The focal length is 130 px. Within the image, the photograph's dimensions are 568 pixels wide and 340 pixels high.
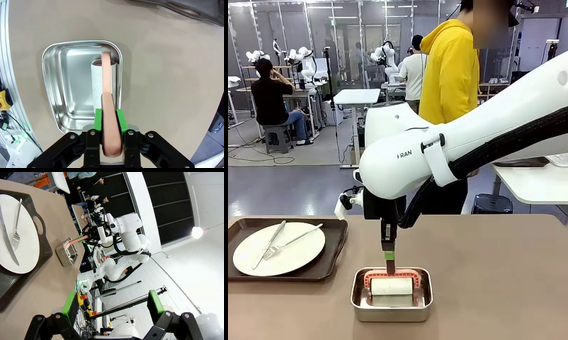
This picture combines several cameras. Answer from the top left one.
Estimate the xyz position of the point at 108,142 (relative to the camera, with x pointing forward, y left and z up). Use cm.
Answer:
(10.3, 0.4, -4.8)

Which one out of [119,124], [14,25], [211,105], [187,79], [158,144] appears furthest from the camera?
[211,105]

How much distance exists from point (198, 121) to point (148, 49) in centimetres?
28.8

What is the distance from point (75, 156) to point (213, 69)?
0.36m

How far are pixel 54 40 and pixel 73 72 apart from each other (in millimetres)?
77

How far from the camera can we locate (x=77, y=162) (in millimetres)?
373

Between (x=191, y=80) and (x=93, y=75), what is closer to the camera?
(x=93, y=75)

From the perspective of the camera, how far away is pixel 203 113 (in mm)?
318

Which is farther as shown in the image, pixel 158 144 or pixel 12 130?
pixel 12 130

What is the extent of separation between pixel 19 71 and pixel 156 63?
0.31 meters

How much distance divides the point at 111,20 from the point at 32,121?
1.047 feet

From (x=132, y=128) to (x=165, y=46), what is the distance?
19.4 centimetres

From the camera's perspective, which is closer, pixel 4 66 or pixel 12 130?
pixel 4 66

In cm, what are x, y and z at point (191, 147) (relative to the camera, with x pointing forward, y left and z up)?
(38.6, -30.9, -23.7)

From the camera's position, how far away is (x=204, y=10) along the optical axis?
0.633 ft

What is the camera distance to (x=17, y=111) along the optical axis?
0.45 meters

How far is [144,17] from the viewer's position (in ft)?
0.69

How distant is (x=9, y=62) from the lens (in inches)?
14.25

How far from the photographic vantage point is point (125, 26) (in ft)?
0.71

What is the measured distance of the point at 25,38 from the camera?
210 mm

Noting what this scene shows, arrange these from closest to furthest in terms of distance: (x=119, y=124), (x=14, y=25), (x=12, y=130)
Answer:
(x=119, y=124) < (x=14, y=25) < (x=12, y=130)

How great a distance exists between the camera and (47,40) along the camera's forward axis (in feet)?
0.71

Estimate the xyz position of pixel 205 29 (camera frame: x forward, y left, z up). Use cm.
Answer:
(22.0, -22.0, 13.5)
